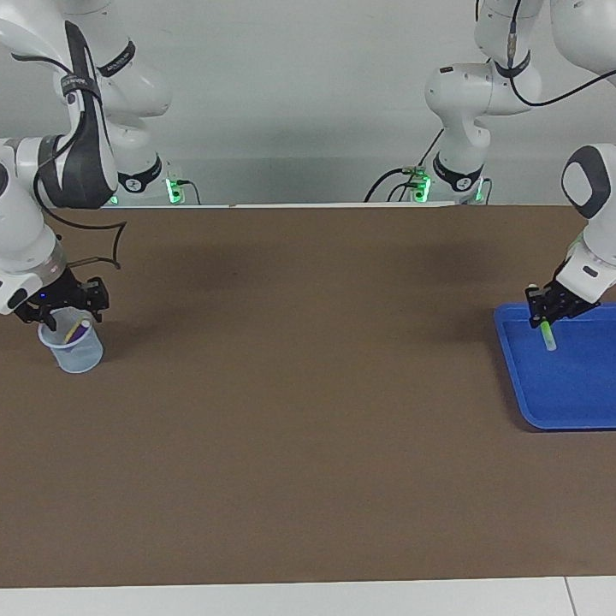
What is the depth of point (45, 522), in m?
0.826
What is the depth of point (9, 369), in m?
0.984
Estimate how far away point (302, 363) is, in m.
1.001
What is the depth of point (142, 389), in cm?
96.5
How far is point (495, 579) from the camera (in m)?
0.788
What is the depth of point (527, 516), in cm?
84.2
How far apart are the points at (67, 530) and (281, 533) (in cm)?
33.6
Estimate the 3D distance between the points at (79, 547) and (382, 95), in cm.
152.4
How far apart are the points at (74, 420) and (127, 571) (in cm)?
27.6
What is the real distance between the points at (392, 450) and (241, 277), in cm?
47.3
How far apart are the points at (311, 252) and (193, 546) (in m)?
0.634
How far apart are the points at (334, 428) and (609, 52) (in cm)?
71.6
